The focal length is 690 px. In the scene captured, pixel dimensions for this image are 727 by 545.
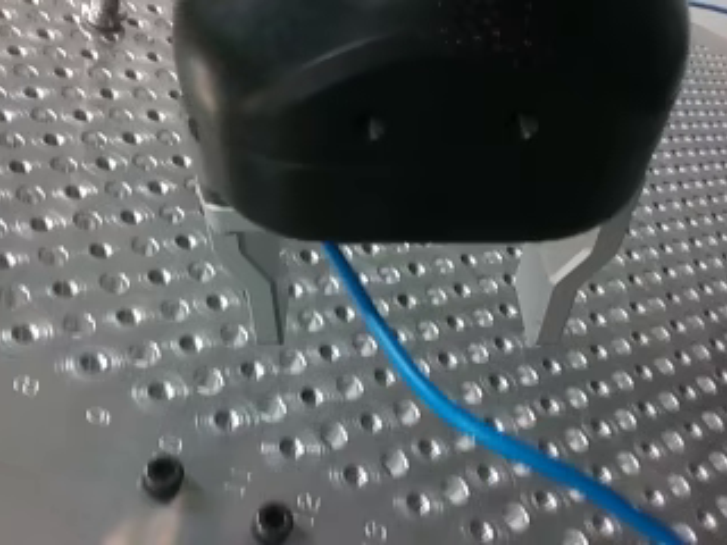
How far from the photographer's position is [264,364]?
0.211 metres

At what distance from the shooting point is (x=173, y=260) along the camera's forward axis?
0.749 ft

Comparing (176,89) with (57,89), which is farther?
(176,89)

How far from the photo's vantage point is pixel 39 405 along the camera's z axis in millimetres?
176

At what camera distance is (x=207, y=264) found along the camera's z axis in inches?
9.17

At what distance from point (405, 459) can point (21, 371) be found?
110mm

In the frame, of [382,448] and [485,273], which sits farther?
[485,273]

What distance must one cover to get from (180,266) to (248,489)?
0.266 ft

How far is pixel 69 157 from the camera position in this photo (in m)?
0.245

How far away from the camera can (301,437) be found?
19.8 cm

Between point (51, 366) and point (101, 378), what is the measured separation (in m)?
0.013

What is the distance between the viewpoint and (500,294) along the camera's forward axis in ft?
0.917

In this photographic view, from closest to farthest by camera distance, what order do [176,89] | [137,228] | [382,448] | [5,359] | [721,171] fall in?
[5,359] < [382,448] < [137,228] < [176,89] < [721,171]

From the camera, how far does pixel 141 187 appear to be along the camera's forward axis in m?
0.248

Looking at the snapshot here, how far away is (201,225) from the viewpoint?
0.804 ft

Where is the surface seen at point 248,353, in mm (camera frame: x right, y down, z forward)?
(-36, 25, 212)

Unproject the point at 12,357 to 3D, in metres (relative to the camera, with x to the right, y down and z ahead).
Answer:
(-0.093, 0.023, 0.183)

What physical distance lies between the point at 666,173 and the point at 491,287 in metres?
0.199

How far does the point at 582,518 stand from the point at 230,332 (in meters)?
0.124

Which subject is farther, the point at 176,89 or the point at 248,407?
the point at 176,89

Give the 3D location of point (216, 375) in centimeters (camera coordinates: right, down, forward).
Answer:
(-4.3, 3.1, 20.3)

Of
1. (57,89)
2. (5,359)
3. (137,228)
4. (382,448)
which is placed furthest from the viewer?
(57,89)

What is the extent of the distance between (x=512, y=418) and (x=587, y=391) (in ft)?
0.133
